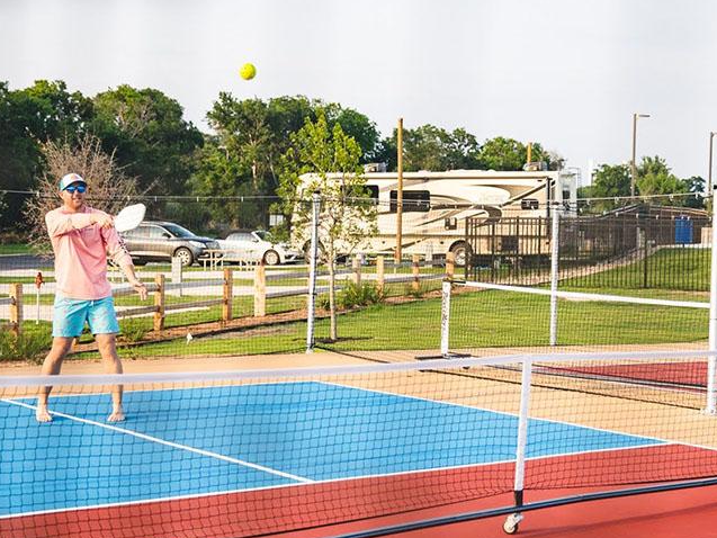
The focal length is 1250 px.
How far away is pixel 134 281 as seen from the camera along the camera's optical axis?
9.30 metres

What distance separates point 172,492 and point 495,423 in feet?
11.9

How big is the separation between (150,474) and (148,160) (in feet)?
139

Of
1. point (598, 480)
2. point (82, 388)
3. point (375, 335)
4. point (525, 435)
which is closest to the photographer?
point (525, 435)

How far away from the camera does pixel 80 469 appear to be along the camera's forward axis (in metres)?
8.15

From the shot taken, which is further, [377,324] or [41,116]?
[41,116]

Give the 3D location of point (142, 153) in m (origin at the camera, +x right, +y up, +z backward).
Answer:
(-8.38, 4.48, -49.05)

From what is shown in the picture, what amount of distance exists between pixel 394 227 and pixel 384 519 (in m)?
22.8

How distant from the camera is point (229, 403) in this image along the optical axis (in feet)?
37.7

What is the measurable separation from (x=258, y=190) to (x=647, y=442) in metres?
39.2

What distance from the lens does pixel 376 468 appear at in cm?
834

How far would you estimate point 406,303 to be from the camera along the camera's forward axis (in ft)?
71.5

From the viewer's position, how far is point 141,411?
418 inches

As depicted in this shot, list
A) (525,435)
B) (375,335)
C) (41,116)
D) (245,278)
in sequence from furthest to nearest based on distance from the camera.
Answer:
(41,116) → (245,278) → (375,335) → (525,435)

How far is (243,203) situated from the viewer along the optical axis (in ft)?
131

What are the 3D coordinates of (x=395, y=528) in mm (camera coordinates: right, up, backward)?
(180, -1254, -6031)

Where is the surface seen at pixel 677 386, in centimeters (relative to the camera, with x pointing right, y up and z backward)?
(290, -107, -1122)

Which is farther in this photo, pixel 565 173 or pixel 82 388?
pixel 565 173

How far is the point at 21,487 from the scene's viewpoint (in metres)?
7.59

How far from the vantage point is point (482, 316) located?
21.3 m

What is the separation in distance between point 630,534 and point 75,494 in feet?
10.5

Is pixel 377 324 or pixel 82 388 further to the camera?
pixel 377 324

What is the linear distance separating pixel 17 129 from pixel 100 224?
36808 mm
